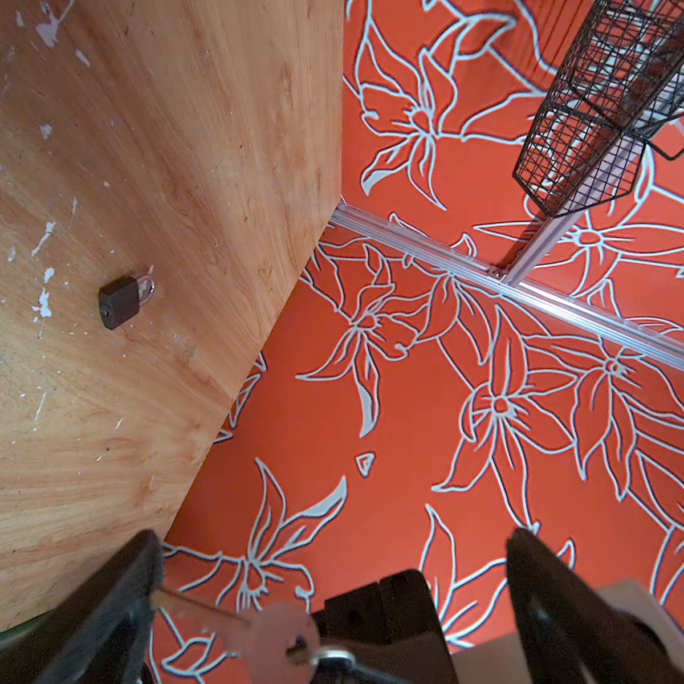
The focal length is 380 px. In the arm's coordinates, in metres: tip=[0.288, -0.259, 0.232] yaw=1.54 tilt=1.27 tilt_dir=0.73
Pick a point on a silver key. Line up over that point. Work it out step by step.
Silver key: at (249, 627)
Where the gripper would land: left of the image
Offset right in the image ≈ -0.021 m (measured in the arm's xy plane; from this camera angle, the point appears right of the landing spot)
Offset up in the image ≈ 0.000 m
Image right, in the arm's axes = (cos(yaw), sin(yaw)) = (cos(1.54), sin(1.54)) = (0.031, 1.000)
Image up, in the arm's axes = (-sin(yaw), cos(yaw)) = (-1.000, 0.031)
Move = offset right × image right + offset up × image up = -0.021 × (0.031, 1.000) + 0.000 × (-1.000, 0.031) = (-0.001, -0.021) m
New position = tip + move = (0.288, -0.259) + (-0.001, -0.021) = (0.287, -0.280) m
Distance to move = √((-0.001)² + (-0.021)²) = 0.021 m
Lined up to begin with (within 0.02 m)? 0.021 ≥ 0.02, so no
